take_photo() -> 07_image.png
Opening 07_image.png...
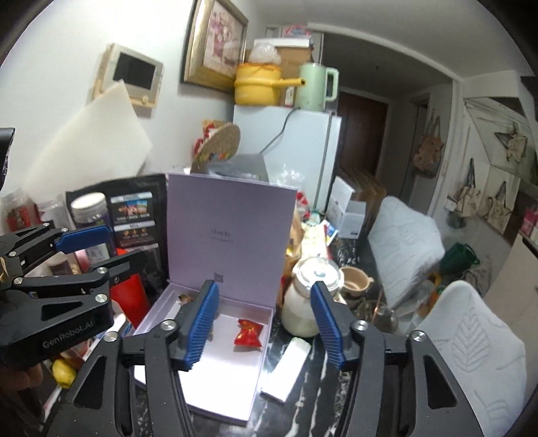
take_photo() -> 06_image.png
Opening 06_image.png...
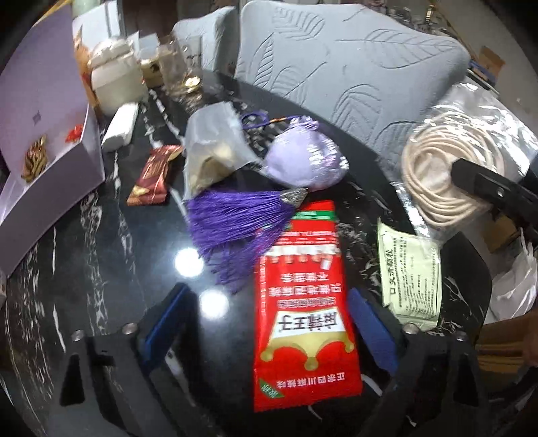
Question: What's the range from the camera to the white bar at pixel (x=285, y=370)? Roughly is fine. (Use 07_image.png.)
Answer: Approximately 29cm

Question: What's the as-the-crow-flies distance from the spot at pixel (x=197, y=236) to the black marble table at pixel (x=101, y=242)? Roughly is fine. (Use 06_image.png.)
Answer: Approximately 9cm

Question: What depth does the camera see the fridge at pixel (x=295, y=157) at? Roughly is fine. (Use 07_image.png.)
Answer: Approximately 92cm

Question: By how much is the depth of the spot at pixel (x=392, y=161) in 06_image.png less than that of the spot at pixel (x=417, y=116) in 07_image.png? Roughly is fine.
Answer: 172cm

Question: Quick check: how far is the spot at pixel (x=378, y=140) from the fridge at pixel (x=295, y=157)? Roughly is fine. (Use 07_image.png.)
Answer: Approximately 309cm

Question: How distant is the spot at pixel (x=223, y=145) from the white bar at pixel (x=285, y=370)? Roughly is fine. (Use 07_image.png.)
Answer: Approximately 62cm

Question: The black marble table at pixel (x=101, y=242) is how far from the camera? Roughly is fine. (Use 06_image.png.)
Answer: Approximately 13cm

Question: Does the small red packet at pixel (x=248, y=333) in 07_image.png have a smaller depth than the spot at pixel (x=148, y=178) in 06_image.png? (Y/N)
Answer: N

